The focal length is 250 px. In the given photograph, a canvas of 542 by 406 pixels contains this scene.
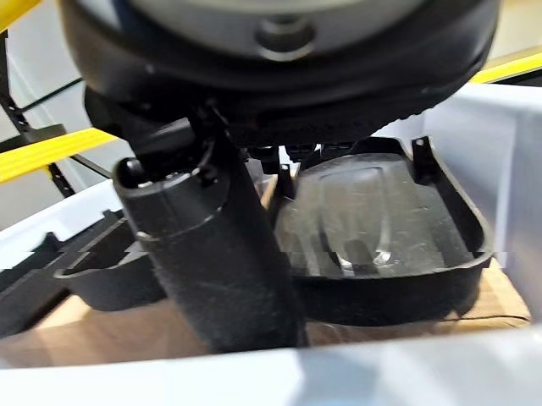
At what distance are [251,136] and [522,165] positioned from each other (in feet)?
0.50

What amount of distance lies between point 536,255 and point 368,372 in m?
0.12

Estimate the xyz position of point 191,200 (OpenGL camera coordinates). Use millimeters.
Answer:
(-19, 3, -62)

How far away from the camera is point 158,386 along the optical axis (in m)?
0.08

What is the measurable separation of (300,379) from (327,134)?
0.227ft

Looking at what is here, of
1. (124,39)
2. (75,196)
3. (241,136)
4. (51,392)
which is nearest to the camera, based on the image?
(124,39)

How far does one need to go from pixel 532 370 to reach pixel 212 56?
0.361 ft

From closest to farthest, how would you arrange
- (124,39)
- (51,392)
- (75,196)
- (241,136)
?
(124,39), (241,136), (51,392), (75,196)

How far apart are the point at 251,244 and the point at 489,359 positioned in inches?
2.91

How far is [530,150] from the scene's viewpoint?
0.414ft

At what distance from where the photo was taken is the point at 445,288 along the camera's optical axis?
0.347 ft

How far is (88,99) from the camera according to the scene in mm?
61

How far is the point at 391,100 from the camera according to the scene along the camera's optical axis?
57 mm

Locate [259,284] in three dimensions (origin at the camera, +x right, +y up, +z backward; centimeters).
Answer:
(-0.3, -2.2, -7.8)

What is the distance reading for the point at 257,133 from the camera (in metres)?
0.07

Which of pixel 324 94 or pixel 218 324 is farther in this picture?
pixel 218 324

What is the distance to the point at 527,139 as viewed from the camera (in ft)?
0.42

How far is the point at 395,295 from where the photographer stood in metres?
0.11

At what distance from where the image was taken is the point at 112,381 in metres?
0.09

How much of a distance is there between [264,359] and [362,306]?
0.181 ft

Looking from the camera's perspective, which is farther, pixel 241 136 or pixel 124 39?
pixel 241 136

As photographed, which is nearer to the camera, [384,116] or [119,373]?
[384,116]

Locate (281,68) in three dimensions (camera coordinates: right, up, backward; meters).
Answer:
(0.002, 0.028, -0.050)
